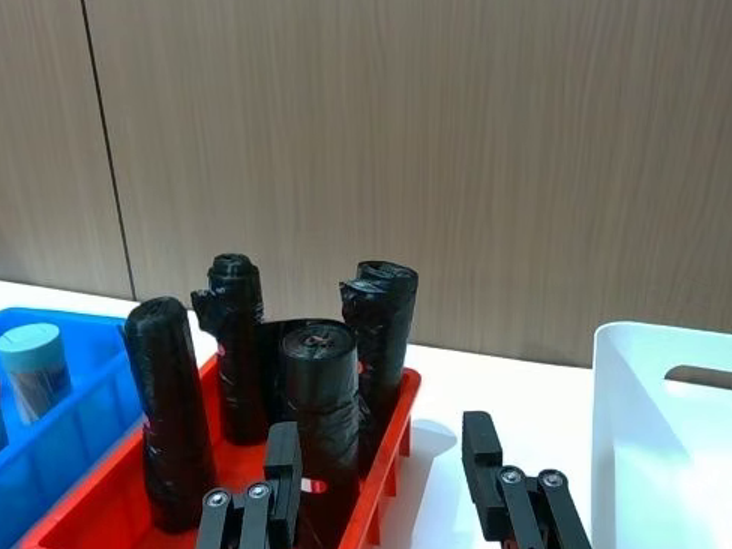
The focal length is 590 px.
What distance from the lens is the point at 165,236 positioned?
0.71 m

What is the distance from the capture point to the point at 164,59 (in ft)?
2.05

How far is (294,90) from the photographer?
593 millimetres

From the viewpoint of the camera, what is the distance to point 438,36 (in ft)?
1.74

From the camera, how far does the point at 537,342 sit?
61.6cm

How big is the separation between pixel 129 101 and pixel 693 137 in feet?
1.89

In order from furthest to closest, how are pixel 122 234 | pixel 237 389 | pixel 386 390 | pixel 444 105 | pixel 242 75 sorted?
1. pixel 122 234
2. pixel 242 75
3. pixel 444 105
4. pixel 237 389
5. pixel 386 390

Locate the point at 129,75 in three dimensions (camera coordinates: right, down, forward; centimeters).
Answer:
(-26.2, -22.1, 64.5)

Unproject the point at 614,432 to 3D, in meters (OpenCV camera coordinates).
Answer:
(0.201, 0.128, 0.480)

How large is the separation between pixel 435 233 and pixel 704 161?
0.25m

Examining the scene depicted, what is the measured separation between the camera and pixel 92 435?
1.556 feet

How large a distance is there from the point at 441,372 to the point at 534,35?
13.12 inches

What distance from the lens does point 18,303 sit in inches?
30.23

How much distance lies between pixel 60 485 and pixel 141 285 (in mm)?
347

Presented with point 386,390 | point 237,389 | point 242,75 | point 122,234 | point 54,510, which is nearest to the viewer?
point 54,510

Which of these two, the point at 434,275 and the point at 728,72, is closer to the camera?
the point at 728,72

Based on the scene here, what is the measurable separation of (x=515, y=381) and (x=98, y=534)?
0.39 m

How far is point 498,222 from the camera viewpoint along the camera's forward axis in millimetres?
579

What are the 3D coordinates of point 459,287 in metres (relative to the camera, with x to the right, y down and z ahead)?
(0.098, 0.013, 0.619)

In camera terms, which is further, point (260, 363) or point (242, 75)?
point (242, 75)

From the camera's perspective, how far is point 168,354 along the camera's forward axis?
0.37 metres

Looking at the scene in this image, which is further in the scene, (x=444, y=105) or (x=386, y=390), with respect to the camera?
(x=444, y=105)

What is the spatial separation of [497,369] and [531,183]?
7.62 inches
